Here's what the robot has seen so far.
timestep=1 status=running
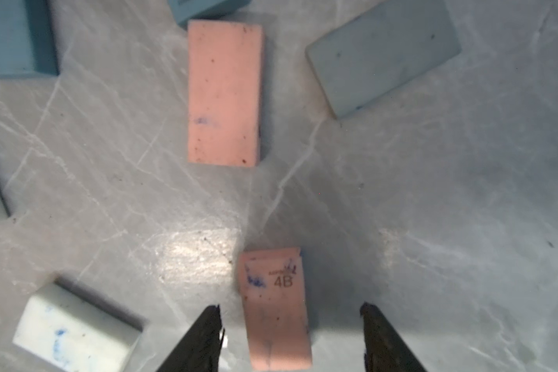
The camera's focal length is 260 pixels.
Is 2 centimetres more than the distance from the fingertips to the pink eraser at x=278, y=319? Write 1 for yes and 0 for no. 1
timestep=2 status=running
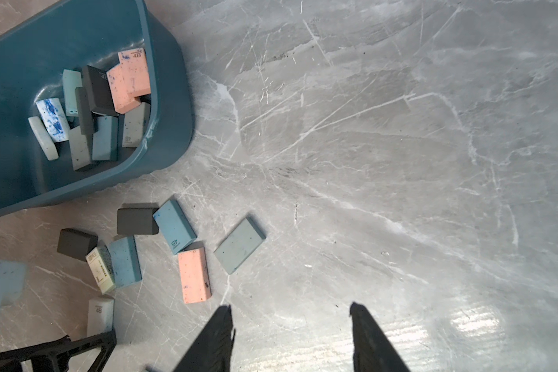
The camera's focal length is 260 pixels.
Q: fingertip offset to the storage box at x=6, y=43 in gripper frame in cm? 28.8 to the left, 7.7 up, 22.2 forward
